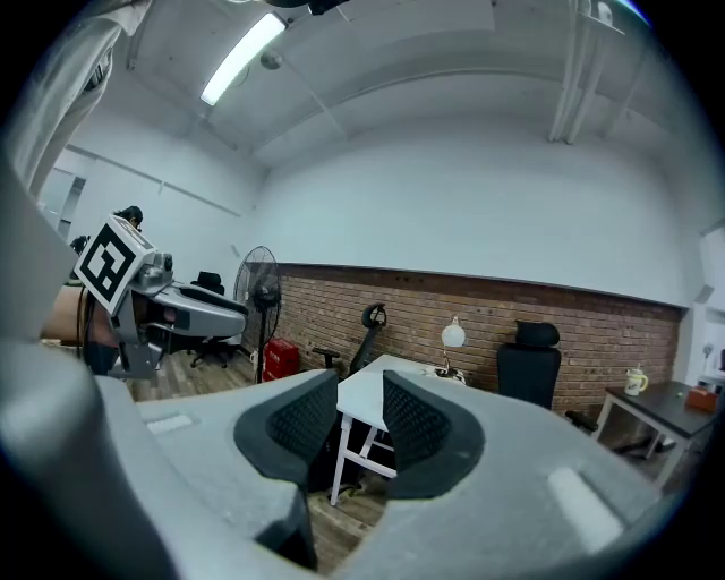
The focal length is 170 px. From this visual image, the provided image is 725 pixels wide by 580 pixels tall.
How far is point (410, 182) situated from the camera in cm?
128.7

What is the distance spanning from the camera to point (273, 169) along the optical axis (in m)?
2.509

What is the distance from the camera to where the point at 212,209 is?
193.1 cm

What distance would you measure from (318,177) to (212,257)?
1.922m

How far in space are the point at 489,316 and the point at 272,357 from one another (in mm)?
2045

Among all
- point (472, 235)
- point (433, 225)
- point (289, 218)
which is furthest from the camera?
point (289, 218)

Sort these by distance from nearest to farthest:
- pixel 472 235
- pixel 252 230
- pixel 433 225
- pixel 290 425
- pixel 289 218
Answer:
pixel 290 425 → pixel 472 235 → pixel 433 225 → pixel 289 218 → pixel 252 230

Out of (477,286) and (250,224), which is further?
(250,224)

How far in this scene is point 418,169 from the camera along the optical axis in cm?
126.6

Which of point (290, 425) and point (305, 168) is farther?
point (305, 168)

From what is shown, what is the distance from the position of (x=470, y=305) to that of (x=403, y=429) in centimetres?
128.2

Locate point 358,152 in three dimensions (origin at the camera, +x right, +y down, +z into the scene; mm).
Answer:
(-17, -1510, 1615)

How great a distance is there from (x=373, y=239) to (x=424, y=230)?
41.4cm

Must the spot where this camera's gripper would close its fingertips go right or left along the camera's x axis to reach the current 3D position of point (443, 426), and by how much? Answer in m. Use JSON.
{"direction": "right", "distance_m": 0.040}

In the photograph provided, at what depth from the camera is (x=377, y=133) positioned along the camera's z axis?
5.036ft

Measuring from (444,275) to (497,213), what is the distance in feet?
1.960

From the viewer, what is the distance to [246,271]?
117.1 centimetres

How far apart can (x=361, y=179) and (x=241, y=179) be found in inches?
85.78

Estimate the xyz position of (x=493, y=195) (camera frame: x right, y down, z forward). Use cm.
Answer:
(96.8, -67.6, 97.3)

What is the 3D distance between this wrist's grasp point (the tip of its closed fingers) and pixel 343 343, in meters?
1.496

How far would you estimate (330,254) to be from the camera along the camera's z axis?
1.577 meters

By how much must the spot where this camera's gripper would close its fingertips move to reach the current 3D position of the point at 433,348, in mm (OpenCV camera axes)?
(548, 391, 1071)

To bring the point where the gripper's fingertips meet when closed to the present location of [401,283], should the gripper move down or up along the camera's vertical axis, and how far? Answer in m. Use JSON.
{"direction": "up", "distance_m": 0.090}

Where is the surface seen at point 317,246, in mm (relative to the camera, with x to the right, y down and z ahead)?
(-424, -421, 1669)

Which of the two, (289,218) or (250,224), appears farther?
(250,224)

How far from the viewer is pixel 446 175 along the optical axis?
3.767 feet

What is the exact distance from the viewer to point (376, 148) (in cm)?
150.5
